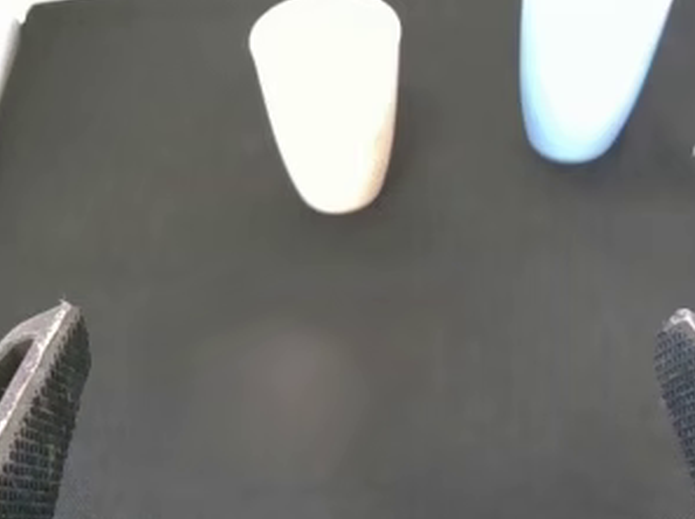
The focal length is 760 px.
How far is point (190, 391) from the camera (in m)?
0.405
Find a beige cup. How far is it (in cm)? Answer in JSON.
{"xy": [324, 38], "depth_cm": 42.7}
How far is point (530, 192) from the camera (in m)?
0.454
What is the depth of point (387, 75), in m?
0.398
